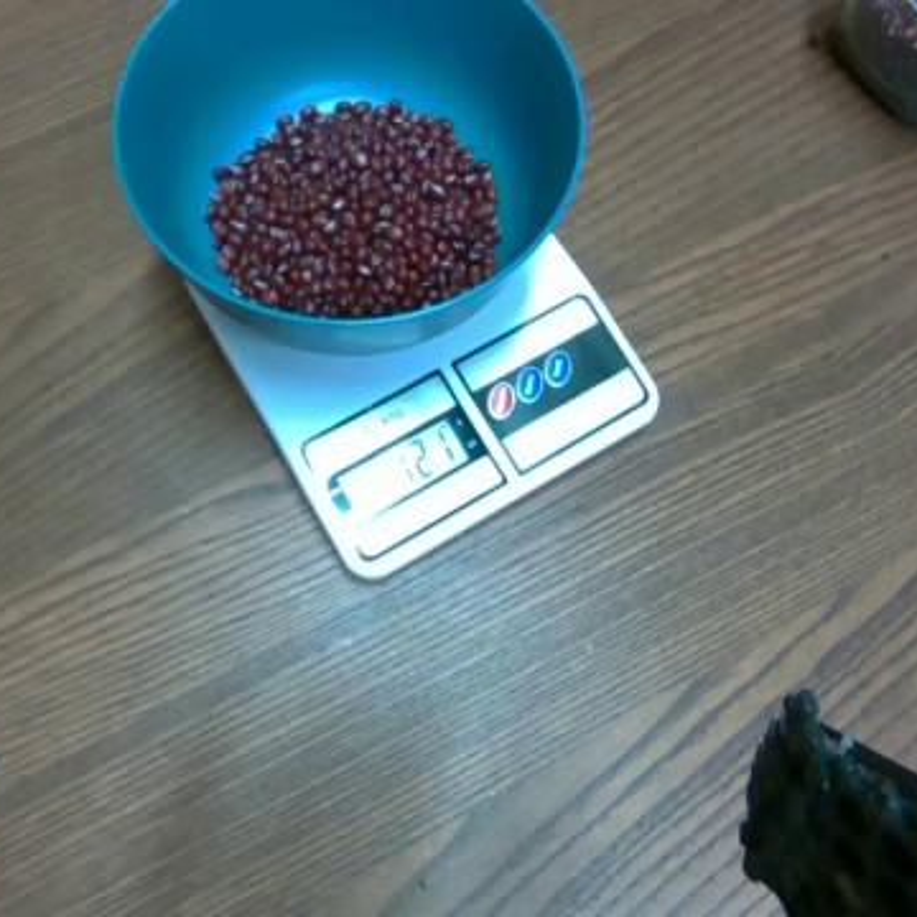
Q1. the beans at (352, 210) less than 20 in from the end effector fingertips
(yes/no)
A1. yes

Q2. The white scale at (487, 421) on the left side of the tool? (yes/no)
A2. no

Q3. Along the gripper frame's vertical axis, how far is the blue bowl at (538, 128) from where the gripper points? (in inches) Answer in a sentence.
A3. In the tool frame, the vertical correction needed to align with the blue bowl at (538, 128) is 1.8 in up.

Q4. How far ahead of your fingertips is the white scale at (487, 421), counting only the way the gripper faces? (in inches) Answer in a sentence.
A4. The approach-axis offset between the TCP and the white scale at (487, 421) is 9.8 in.

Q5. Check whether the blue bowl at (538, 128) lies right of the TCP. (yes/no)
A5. yes

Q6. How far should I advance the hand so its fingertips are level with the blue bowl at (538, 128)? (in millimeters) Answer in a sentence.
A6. Depth-wise, along the approach, the blue bowl at (538, 128) lies in front of the fingers by 280 mm.

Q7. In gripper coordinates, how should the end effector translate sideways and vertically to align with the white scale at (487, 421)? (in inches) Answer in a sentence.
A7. To line the gripper up with the white scale at (487, 421) in its own frame, it should move 1.8 in right and 2.6 in down.

